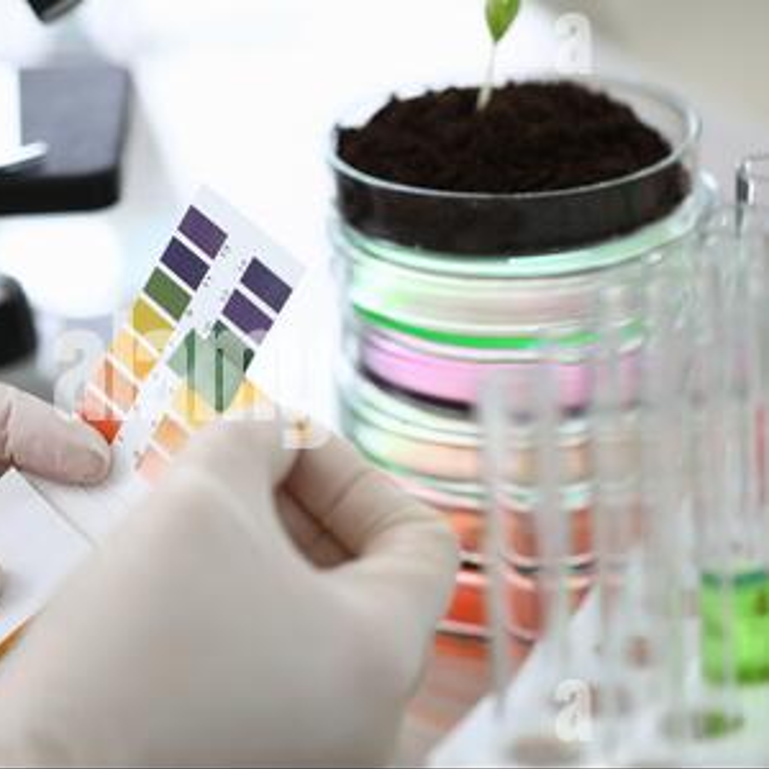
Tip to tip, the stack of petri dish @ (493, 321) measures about 14.3 centimeters.
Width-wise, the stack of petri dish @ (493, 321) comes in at 7.8 centimeters.
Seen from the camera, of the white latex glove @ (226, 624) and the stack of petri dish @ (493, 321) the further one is the stack of petri dish.
